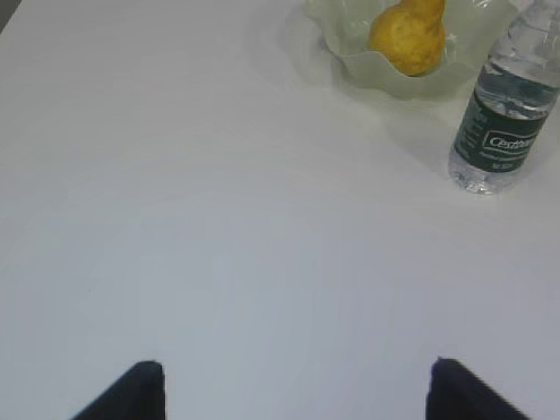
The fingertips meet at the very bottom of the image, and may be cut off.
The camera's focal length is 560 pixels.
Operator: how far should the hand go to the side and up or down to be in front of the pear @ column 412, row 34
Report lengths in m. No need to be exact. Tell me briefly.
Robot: Slide 0.10 meters right and 0.08 meters up.
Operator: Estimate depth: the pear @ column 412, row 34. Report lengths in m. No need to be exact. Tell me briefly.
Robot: Roughly 0.48 meters.
